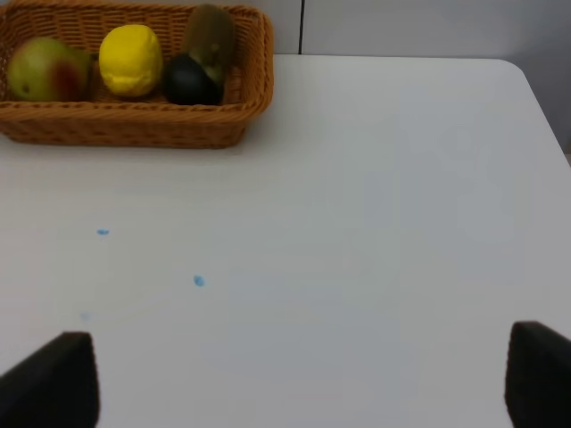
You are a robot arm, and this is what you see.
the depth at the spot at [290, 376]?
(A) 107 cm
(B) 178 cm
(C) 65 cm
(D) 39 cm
D
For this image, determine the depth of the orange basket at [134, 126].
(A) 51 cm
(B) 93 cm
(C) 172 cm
A
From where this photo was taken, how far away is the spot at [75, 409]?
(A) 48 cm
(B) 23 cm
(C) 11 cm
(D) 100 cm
C
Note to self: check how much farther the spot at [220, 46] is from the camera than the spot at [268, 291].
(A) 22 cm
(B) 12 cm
B
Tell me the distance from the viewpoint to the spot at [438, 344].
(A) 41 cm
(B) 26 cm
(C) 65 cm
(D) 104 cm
A
